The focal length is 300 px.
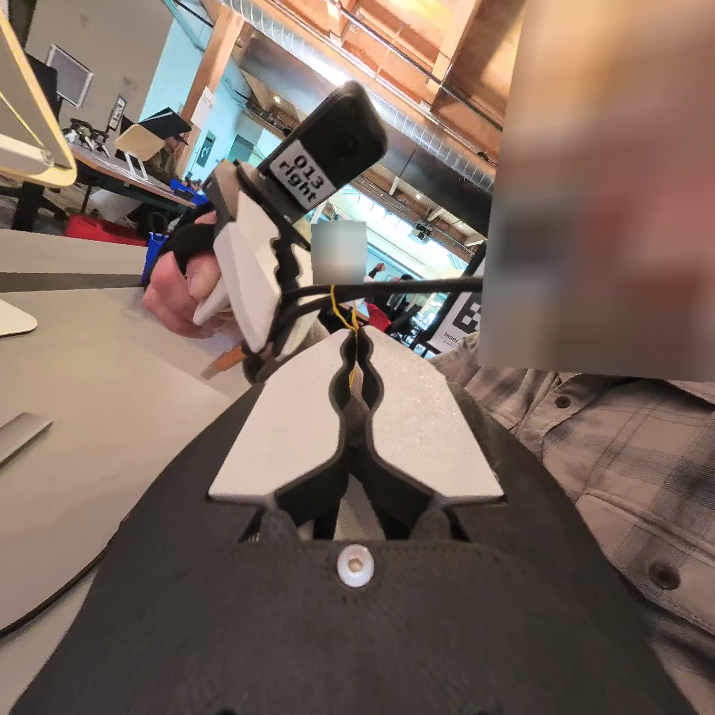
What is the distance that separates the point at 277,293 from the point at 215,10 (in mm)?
7598

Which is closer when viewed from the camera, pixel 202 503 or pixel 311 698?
pixel 311 698

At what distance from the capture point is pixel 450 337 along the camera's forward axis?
2.611 feet

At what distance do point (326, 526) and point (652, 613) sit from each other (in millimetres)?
254

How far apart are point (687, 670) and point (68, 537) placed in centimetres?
38.1

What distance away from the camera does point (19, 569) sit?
174 millimetres

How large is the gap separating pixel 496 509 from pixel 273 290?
10.9 cm

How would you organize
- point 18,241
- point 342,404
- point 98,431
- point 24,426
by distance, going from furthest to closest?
point 18,241
point 98,431
point 24,426
point 342,404

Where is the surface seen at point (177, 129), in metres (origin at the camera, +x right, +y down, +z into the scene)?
(-1.339, -1.700, 2.236)

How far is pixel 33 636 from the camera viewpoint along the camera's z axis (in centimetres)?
15.6

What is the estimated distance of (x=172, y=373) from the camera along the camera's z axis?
1.339ft

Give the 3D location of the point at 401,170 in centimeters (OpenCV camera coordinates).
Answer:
(60.5, -256.6, 411.3)

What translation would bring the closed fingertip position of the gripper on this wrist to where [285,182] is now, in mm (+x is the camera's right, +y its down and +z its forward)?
(-53, -115, 74)

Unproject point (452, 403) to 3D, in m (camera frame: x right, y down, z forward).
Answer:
(0.027, 0.013, 0.086)

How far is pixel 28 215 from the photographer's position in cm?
187.4

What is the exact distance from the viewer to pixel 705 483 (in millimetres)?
184

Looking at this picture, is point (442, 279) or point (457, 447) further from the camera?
point (442, 279)

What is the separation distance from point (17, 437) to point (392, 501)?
307 mm

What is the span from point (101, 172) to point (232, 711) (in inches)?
111.46

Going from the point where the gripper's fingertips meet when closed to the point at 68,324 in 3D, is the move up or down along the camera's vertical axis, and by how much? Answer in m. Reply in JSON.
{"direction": "up", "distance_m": 0.031}

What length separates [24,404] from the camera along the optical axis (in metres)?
0.26

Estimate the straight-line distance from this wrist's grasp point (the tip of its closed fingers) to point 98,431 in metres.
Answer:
0.28

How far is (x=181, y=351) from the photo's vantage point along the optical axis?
467 millimetres

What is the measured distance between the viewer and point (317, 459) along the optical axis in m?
0.07

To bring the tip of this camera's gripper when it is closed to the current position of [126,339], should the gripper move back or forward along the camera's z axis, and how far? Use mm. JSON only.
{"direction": "forward", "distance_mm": 277}

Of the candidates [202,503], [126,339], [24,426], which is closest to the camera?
[202,503]
